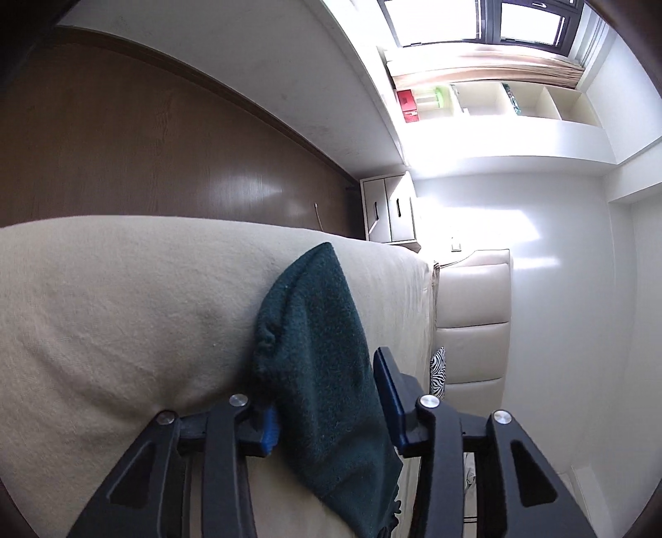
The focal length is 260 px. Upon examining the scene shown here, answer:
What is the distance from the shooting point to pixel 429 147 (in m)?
1.487

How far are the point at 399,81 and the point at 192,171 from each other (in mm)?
1665

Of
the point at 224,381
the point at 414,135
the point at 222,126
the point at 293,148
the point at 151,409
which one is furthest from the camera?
the point at 414,135

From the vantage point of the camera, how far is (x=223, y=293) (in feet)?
0.314

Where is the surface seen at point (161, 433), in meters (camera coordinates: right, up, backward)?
(-0.053, -0.047, -0.055)

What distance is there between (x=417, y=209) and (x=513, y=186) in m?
0.890

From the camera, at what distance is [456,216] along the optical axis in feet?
5.761

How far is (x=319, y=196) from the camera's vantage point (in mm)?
1280

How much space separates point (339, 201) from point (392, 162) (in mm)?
424

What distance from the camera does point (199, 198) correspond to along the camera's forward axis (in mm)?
606

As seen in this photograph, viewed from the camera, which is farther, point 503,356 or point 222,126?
point 503,356

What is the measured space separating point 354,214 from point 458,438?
1785 millimetres

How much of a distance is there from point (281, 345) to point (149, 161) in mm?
634

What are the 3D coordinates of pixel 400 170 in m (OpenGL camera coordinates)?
(0.475, 0.758, -1.545)

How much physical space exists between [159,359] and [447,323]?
188.1 cm

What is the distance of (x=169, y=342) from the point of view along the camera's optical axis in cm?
7.2

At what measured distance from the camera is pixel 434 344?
1.717 m

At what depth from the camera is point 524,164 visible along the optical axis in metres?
1.307

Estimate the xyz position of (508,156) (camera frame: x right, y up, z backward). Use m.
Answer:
(1.232, 0.872, -1.259)

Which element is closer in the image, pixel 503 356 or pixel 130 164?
pixel 130 164

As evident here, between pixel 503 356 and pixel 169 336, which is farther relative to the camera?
pixel 503 356

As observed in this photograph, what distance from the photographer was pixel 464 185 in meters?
1.709

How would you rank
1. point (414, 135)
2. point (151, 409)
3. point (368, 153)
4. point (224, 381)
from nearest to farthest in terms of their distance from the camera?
point (151, 409), point (224, 381), point (368, 153), point (414, 135)
